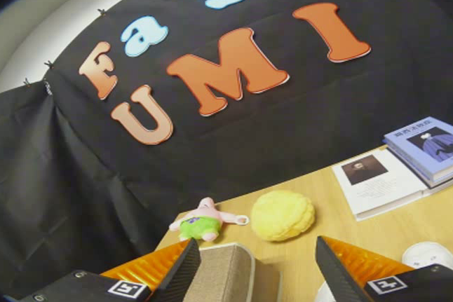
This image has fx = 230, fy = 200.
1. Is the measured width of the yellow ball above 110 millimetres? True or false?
True
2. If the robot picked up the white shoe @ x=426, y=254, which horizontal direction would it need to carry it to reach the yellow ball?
Left
